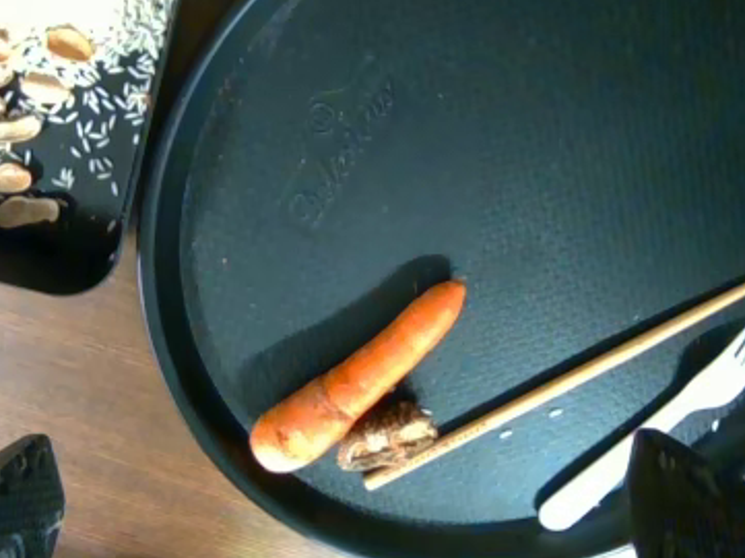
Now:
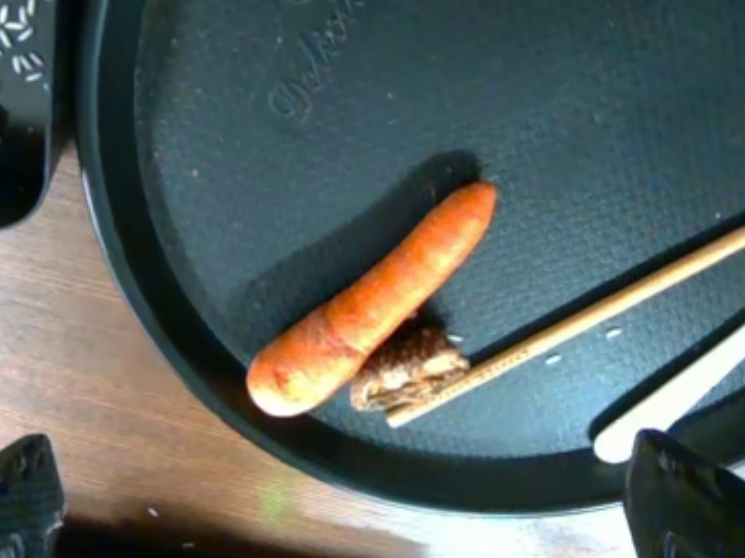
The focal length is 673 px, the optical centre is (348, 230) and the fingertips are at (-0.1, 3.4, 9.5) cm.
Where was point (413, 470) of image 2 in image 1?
[382, 532]
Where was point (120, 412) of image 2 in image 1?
[128, 468]
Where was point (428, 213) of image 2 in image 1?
[411, 303]
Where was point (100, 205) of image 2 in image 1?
[147, 281]
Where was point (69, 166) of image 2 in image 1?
[123, 250]
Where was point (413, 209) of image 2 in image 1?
[399, 299]
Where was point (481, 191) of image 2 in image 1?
[454, 287]
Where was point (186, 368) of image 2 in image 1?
[199, 426]
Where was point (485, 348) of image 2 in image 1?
[451, 420]
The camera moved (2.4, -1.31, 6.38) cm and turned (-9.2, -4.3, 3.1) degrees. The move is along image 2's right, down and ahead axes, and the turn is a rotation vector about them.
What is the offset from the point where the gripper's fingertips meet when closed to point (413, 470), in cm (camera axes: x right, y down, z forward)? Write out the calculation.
In image 1: (382, 532)
Lens distortion: small
Corrected for the turn = (382, 532) rotated by (9.2, 4.3, -3.1) degrees = (442, 408)
Parallax in y = 408 - 470 = -62 px
Pixels from centre = 408 - 230 = 178 px
Depth = (focal length · move down - pixels from centre · move ahead) / parallax = (673 · (-1.31) - 178 · 6.38) / (-62) = (-881.63 - 1135.64) / (-62) = -2017.27 / (-62) = 32.5 cm
Right of the camera = (x - centre x) · depth / focal length = (413 - 348) · 32.5 / 673 = 3.1 cm
Down from the camera = (y - centre y) · depth / focal length = (470 - 230) · 32.5 / 673 = 11.6 cm
From the fingertips = (right, down, depth) - fingertips = (3.1, 11.6, 32.5) - (-0.1, 3.4, 9.5) = (3.2, 8.2, 23.0) cm
Between the fingers? no
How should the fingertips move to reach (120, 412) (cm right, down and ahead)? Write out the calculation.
In image 1: (128, 468)
Lens distortion: small
Corrected for the turn = (128, 468) rotated by (9.2, 4.3, -3.1) degrees = (200, 358)
Parallax in x = 200 - 120 = 80 px
Pixels from centre = 200 - 348 = -148 px
Depth = (focal length · move right - pixels from centre · move ahead) / parallax = (673 · 2.4 - (-148) · 6.38) / 80 = (1615.2 - (-944.24)) / 80 = 2559.44 / 80 = 32.0 cm
Right of the camera = (x - centre x) · depth / focal length = (120 - 348) · 32.0 / 673 = -10.8 cm
Down from the camera = (y - centre y) · depth / focal length = (412 - 230) · 32.0 / 673 = 8.7 cm
From the fingertips = (right, down, depth) - fingertips = (-10.8, 8.7, 32.0) - (-0.1, 3.4, 9.5) = (-10.7, 5.3, 22.5) cm
Between the fingers? no
